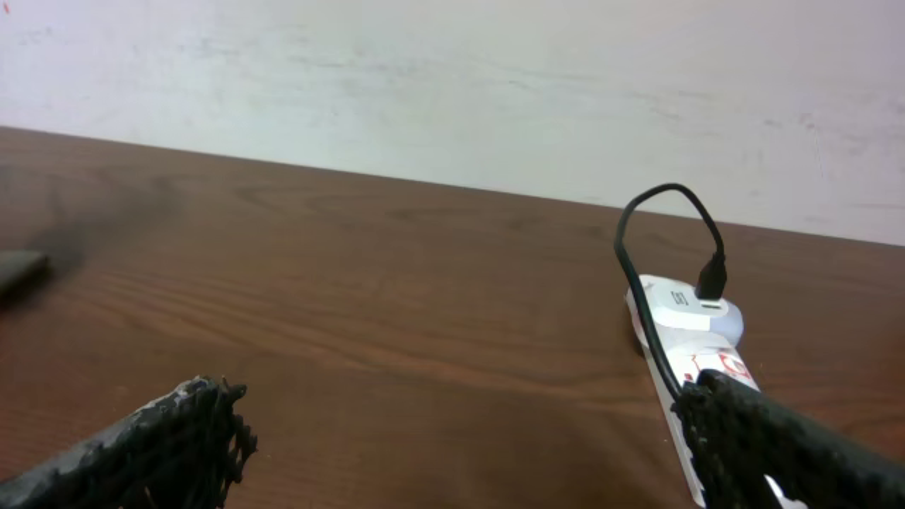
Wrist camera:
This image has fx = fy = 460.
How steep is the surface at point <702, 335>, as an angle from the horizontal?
70°
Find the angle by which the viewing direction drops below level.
32°
